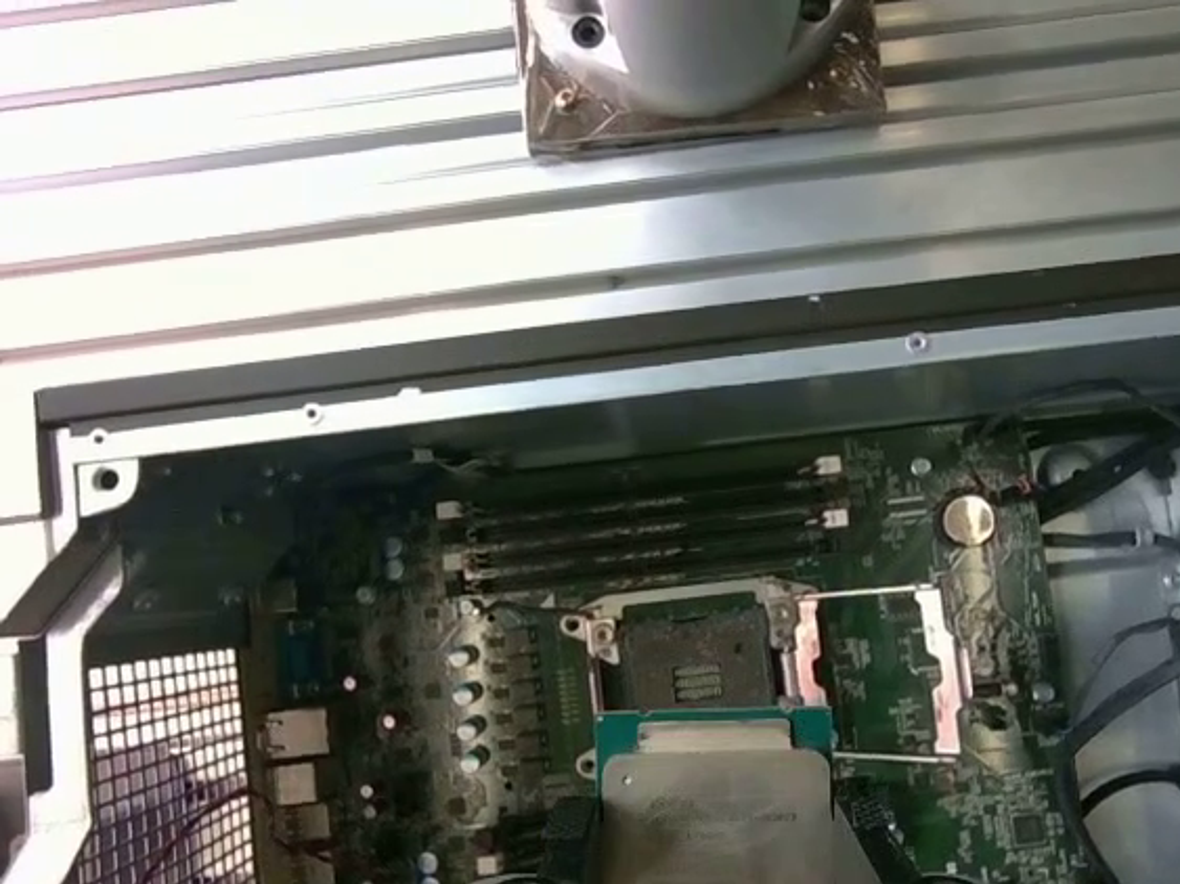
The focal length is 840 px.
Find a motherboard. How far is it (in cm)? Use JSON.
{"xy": [487, 608], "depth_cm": 33.3}
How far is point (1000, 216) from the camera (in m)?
0.361
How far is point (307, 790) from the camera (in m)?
0.301
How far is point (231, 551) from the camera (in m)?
0.259
